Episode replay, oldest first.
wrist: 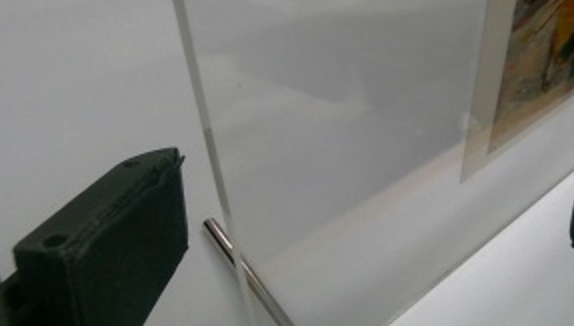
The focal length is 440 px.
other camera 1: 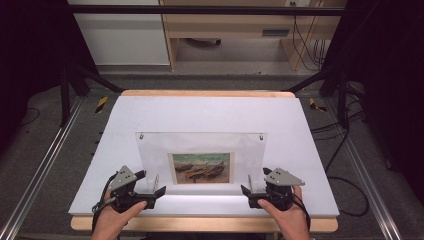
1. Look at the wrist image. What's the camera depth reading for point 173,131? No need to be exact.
8 inches
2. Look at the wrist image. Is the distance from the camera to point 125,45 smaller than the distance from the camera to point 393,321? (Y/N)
N
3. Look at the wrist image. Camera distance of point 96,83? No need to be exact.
9 inches
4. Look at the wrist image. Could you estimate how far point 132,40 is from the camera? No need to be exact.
10 inches
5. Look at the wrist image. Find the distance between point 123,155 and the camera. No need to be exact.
8 inches
